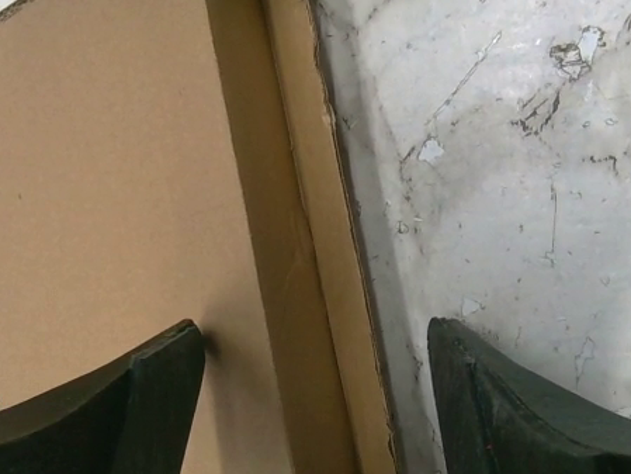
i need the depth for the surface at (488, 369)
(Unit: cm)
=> Somewhere near 10.1 centimetres.
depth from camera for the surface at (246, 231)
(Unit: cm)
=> The surface at (246, 231) sits about 14.4 centimetres away.
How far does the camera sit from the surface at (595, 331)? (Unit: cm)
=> Somewhere near 13.2 centimetres.
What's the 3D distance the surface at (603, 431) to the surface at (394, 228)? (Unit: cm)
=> I get 9.3 centimetres.
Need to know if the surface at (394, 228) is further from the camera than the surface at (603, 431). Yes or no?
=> Yes.
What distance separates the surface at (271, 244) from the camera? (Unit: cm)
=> I'd estimate 14.9 centimetres.
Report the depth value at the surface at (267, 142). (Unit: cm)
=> It's roughly 15.6 centimetres from the lens.
